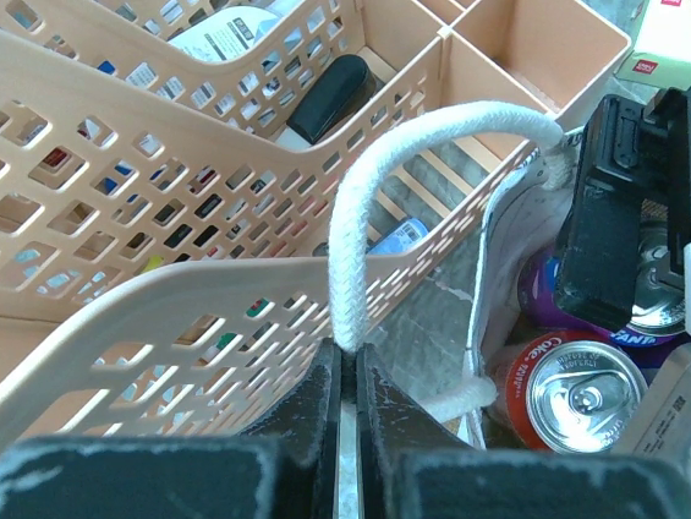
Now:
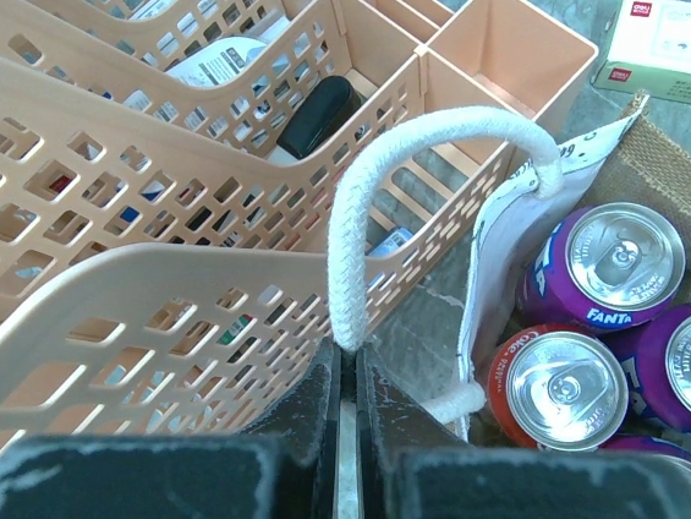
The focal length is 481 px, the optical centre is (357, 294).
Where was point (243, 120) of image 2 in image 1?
[251, 98]
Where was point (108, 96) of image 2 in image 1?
[111, 69]
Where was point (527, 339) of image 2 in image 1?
[549, 346]
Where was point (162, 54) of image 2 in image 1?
[164, 21]
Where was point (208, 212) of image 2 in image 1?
[218, 199]
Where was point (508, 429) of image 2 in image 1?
[523, 435]
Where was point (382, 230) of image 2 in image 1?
[392, 219]
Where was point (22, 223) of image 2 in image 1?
[22, 208]
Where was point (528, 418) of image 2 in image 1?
[547, 426]
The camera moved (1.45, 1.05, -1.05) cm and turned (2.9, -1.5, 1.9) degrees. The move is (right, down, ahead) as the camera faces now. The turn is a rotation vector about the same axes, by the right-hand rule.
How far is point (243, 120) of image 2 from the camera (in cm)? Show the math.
Match in image 1: (251, 98)
Lens distortion: small
With the camera's turn undone = (251, 98) rotated by (-2.9, 1.5, -1.9) degrees = (260, 130)
Disparity in x = 260 − 243 = 17 px
Pixels from centre = 260 − 357 = -97 px
Depth = (focal length × move right − pixels from centre × move ahead) / disparity = (481 × 1.45 − (-97) × (-1.05)) / 17 = (697.45 − 101.85) / 17 = 595.6 / 17 = 35.0 cm
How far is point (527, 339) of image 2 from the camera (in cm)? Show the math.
Match in image 1: (549, 346)
Lens distortion: small
With the camera's turn undone = (549, 346) rotated by (-2.9, 1.5, -1.9) degrees = (567, 365)
Disparity in x = 567 − 527 = 40 px
Pixels from centre = 567 − 357 = 210 px
Depth = (focal length × move right − pixels from centre × move ahead) / disparity = (481 × 1.45 − 210 × (-1.05)) / 40 = (697.45 − (-220.5)) / 40 = 917.95 / 40 = 22.9 cm
